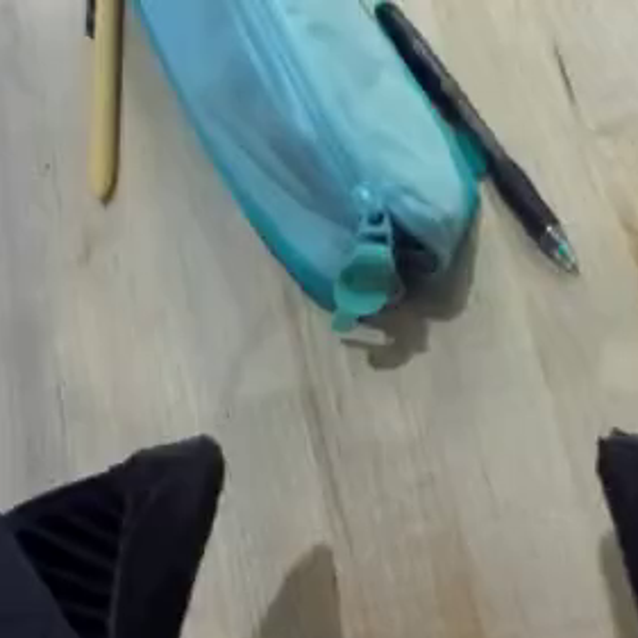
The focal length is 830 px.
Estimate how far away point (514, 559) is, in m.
0.29
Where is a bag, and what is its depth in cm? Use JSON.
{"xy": [332, 146], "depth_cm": 25.4}
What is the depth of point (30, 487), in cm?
32.0
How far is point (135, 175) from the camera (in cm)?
35.2
